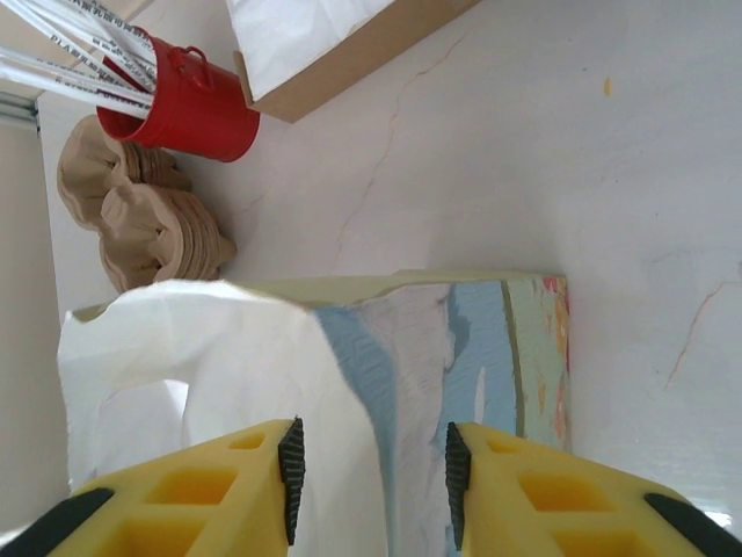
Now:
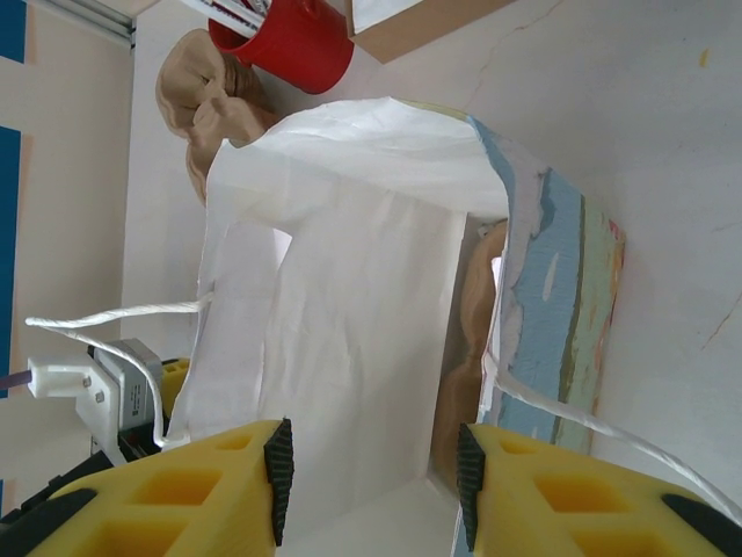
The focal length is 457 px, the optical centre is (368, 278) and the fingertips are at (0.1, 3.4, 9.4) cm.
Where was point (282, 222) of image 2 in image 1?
[175, 366]
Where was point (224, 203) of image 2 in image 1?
[88, 380]
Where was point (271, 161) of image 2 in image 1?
[142, 311]
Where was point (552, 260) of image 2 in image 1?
[478, 378]
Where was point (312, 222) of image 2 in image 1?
[214, 353]
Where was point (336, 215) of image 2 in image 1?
[244, 334]
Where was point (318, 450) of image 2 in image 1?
out of view
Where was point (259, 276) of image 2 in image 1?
[157, 438]
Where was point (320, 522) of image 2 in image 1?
out of view
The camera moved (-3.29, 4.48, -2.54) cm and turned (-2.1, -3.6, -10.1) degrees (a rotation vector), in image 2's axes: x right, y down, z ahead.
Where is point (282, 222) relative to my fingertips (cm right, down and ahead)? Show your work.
Same point in image 1: (175, 366)
Lens distortion: small
Without the rotation = (175, 366) rotated by (2.1, 3.6, 10.1) degrees = (198, 315)
Shift in y = 315 − 222 = 93 px
Pixels from centre = 315 − 278 = 37 px
Depth = (focal length × move down − pixels from centre × move ahead) / shift = (457 × 4.48 − 37 × (-2.54)) / 93 = (2047.36 − (-93.98)) / 93 = 2141.34 / 93 = 23.0 cm
Right of the camera = (x − centre x) × depth / focal length = (282 − 368) × 23.0 / 457 = -4.3 cm
Down from the camera = (y − centre y) × depth / focal length = (222 − 278) × 23.0 / 457 = -2.8 cm
From the fingertips = (right, down, depth) − fingertips = (-4.3, -2.8, 23.0) − (0.1, 3.4, 9.4) = (-4.4, -6.2, 13.6) cm
Is that point where the fingertips would close? no
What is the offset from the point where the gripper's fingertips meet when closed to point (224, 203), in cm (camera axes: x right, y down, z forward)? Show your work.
Same point in image 1: (88, 380)
Lens distortion: small
Without the rotation = (88, 380) rotated by (2.1, 3.6, 10.1) degrees = (116, 313)
Shift in y = 313 − 203 = 110 px
Pixels from centre = 313 − 278 = 35 px
Depth = (focal length × move down − pixels from centre × move ahead) / shift = (457 × 4.48 − 35 × (-2.54)) / 110 = (2047.36 − (-88.9)) / 110 = 2136.26 / 110 = 19.4 cm
Right of the camera = (x − centre x) × depth / focal length = (224 − 368) × 19.4 / 457 = -6.1 cm
Down from the camera = (y − centre y) × depth / focal length = (203 − 278) × 19.4 / 457 = -3.2 cm
From the fingertips = (right, down, depth) − fingertips = (-6.1, -3.2, 19.4) − (0.1, 3.4, 9.4) = (-6.2, -6.6, 10.0) cm
Is that point where the fingertips would close? no
